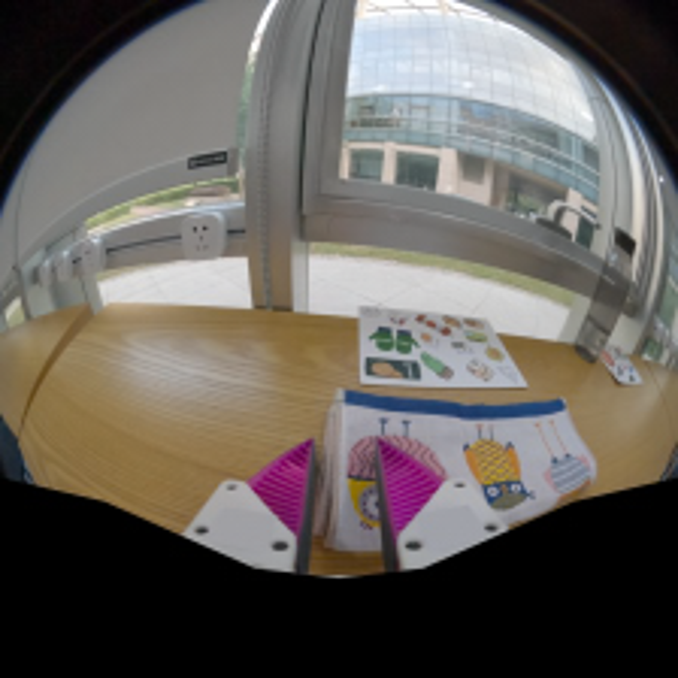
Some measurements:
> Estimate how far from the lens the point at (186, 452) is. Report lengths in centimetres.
18.2cm
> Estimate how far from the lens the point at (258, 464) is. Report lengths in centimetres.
18.5cm
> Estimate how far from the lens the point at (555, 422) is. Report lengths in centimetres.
20.2cm
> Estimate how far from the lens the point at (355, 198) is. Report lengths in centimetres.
33.8cm
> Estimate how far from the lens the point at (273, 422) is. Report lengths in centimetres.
22.0cm
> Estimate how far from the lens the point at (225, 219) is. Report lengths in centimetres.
32.9cm
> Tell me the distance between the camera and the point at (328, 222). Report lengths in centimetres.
36.0cm
